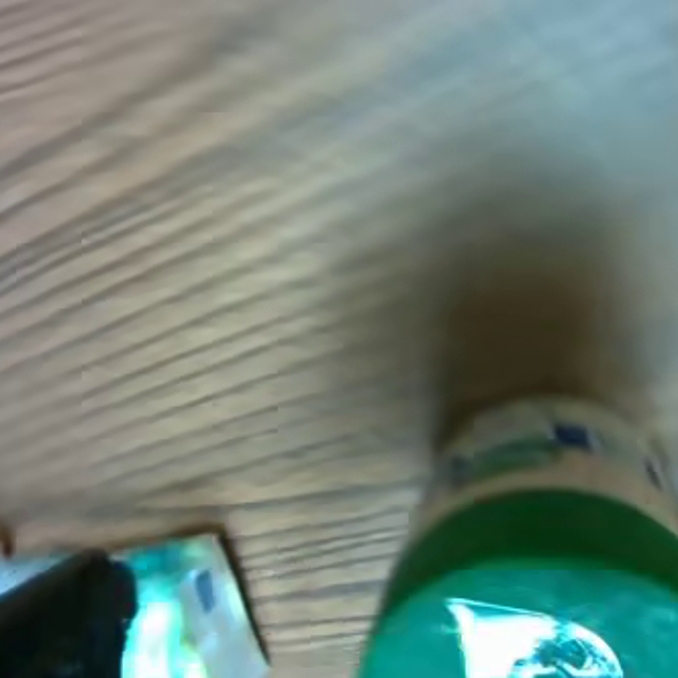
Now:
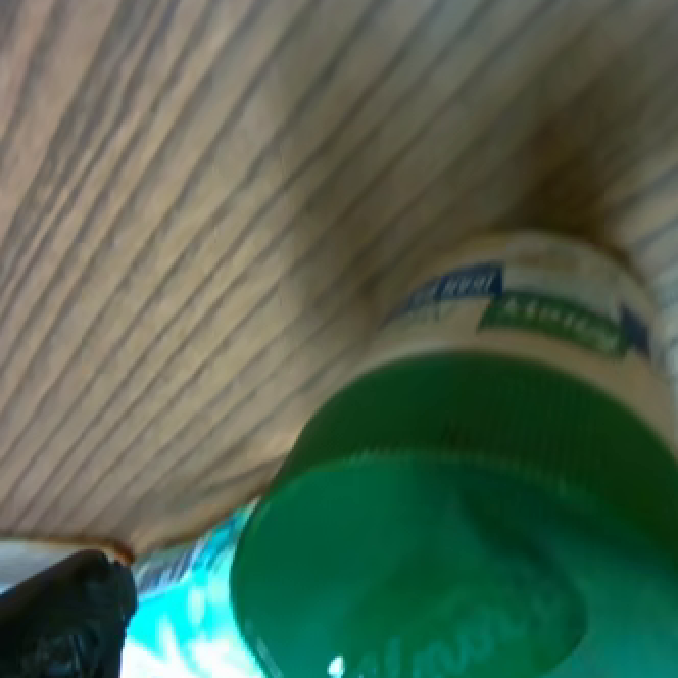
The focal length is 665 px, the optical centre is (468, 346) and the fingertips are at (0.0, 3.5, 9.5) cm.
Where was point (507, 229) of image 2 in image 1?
[552, 391]
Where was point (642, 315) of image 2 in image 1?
[656, 465]
